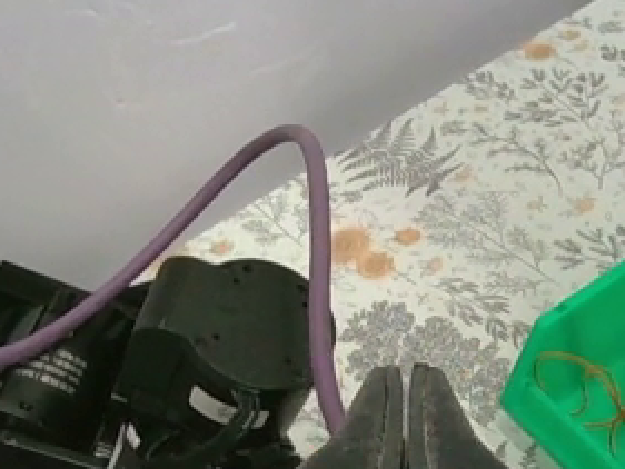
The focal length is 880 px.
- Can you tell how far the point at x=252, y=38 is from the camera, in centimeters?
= 80.9
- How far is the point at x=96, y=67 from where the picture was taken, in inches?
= 29.8
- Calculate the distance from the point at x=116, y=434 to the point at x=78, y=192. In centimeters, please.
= 49.1
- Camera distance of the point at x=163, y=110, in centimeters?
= 80.3
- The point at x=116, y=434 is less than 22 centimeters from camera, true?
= no
